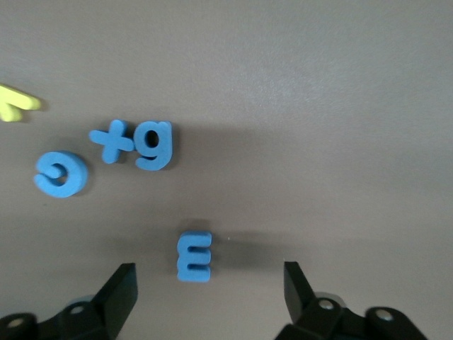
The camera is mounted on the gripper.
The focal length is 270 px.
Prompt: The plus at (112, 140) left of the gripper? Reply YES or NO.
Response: YES

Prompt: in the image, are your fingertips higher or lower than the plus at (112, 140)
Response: lower

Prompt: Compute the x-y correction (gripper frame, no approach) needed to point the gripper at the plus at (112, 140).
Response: left 6.5 cm, up 7.7 cm

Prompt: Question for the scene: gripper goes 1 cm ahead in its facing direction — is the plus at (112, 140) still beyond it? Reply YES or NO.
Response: YES

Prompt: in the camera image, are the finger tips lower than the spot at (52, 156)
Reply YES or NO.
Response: YES

